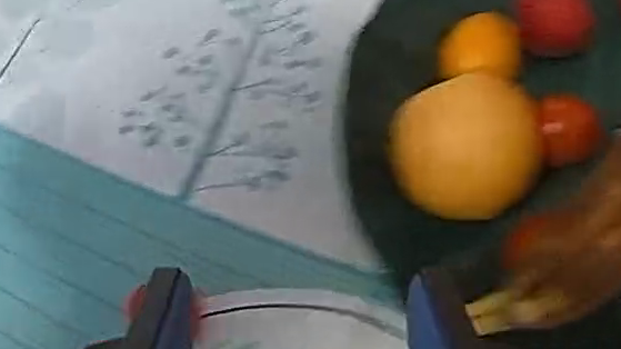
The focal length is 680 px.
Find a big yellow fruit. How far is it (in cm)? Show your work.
Location: (466, 153)
Opposite edges: (390, 161), (539, 136)
Apparent size = sqrt((539 - 390)^2 + (161 - 136)^2) = 151 px
Actual size: about 5.4 cm
Depth = focal length * actual size / apparent size = 680 * 5.4 / 151 = 24.3 cm
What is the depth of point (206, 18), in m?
0.33
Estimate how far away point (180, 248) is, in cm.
27.0
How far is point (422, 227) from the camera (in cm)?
24.7
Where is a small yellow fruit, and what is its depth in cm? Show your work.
Location: (484, 43)
Opposite edges: (440, 45), (521, 46)
Apparent size = sqrt((521 - 440)^2 + (46 - 45)^2) = 81 px
Actual size: about 3.3 cm
Depth = focal length * actual size / apparent size = 680 * 3.3 / 81 = 27.7 cm
